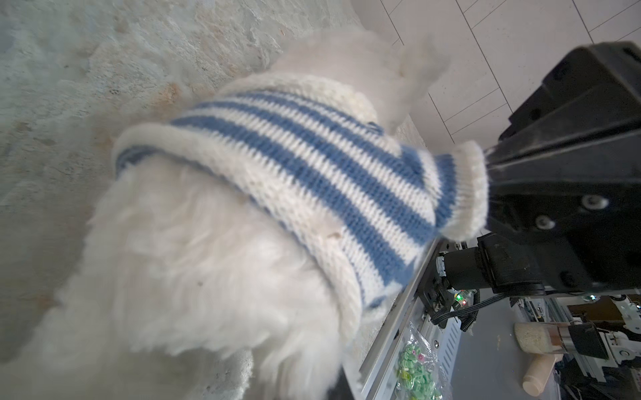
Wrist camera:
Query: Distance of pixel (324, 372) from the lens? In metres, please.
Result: It's about 0.060 metres away.
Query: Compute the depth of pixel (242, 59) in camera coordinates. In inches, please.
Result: 10.8 inches, roughly.
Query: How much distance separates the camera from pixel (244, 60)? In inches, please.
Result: Estimated at 10.9 inches.
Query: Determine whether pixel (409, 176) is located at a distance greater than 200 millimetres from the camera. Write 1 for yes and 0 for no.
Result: 0
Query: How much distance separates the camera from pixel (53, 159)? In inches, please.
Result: About 5.7 inches.
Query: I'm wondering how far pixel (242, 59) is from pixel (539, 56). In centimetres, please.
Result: About 59.3 centimetres.
